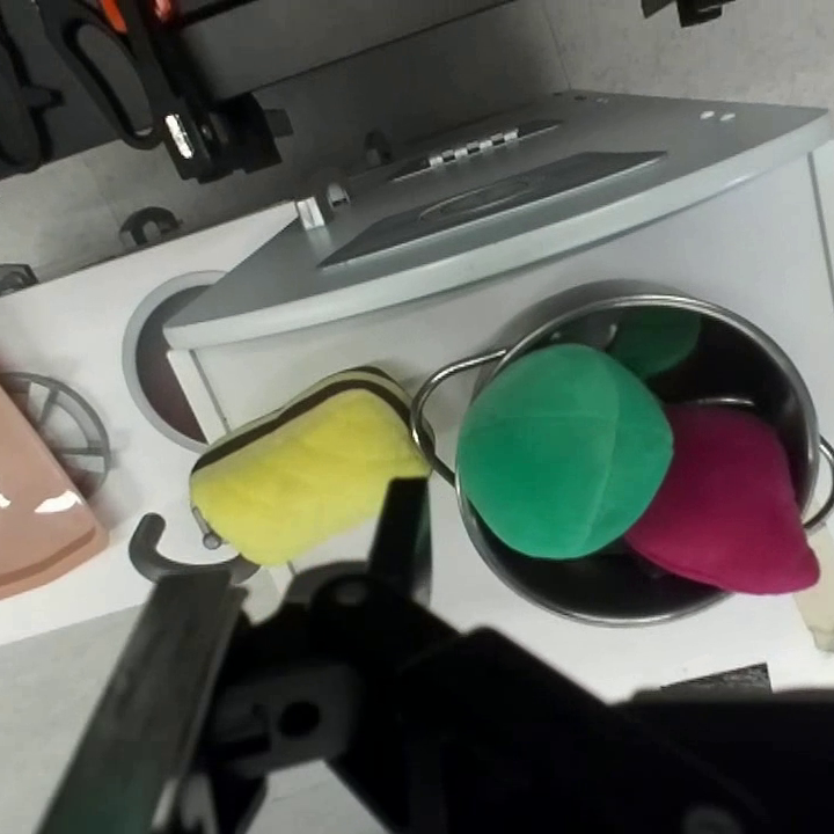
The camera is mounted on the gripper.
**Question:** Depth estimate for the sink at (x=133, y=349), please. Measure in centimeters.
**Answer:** Around 69.8 centimeters.

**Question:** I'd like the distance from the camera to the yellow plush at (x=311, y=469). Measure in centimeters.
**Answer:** The camera is 28.3 centimeters from the yellow plush at (x=311, y=469).

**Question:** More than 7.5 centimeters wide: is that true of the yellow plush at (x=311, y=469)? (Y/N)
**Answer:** N

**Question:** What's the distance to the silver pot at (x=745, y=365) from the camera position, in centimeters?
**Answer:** Approximately 28.6 centimeters.

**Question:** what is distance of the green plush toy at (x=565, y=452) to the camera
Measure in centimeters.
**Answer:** Estimated at 23.5 centimeters.

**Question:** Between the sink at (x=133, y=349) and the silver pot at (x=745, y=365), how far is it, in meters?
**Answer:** 0.567 meters

